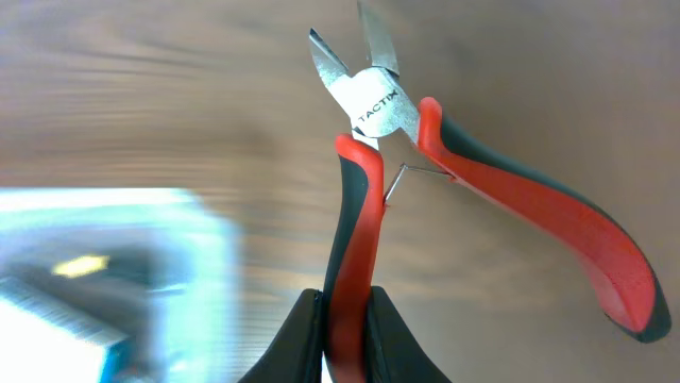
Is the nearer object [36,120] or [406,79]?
[406,79]

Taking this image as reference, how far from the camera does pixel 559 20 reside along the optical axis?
11.79 inches

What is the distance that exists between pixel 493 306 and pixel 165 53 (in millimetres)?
366

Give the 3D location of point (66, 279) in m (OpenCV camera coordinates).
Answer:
(-0.234, 0.077, 0.295)

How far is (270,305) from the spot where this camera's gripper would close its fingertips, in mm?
198

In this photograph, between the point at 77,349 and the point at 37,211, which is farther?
the point at 37,211

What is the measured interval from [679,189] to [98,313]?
18.85 inches

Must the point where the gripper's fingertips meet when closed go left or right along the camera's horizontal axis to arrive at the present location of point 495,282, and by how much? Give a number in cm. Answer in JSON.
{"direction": "right", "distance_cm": 12.3}

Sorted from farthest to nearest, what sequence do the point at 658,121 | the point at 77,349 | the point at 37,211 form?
1. the point at 37,211
2. the point at 658,121
3. the point at 77,349

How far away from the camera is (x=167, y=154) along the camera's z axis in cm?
30.9

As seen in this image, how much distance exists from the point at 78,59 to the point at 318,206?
0.930ft

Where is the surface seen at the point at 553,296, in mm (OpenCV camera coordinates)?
(164, 81, 260)

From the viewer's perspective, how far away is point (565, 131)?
0.923 ft

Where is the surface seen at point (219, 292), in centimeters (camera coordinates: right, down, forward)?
(-9.6, 8.4, 28.2)

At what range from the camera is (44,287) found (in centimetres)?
29.6

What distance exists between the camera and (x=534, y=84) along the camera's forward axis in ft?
0.955

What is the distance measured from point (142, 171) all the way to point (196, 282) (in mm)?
112

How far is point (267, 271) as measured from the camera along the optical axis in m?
0.282

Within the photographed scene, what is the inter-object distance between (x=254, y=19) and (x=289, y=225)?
19.9cm

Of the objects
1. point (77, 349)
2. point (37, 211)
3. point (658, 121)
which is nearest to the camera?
point (77, 349)

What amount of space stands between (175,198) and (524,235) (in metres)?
0.291

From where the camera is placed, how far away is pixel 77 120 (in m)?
0.324

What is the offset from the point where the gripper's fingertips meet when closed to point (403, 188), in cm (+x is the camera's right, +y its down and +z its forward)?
(5.5, -3.6, 19.0)

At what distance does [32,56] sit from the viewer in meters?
0.342

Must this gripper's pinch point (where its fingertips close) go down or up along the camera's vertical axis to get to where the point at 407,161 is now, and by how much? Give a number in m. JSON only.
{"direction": "up", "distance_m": 0.059}

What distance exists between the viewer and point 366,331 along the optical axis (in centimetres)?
8.1
